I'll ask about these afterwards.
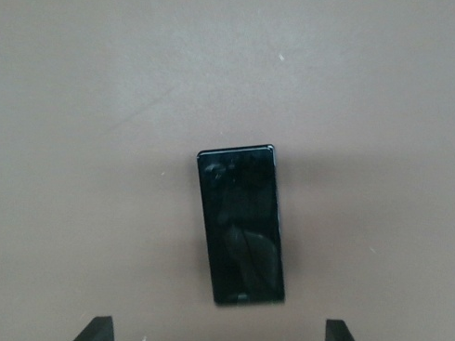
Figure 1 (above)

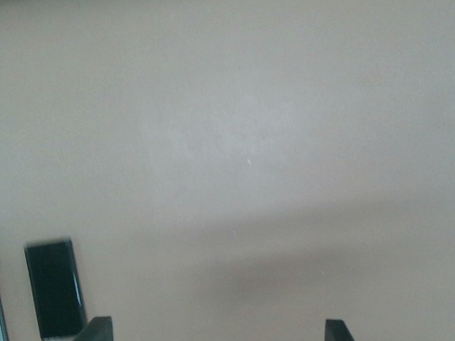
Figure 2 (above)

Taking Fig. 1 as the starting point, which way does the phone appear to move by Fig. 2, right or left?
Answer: left
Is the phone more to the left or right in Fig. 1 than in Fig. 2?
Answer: right
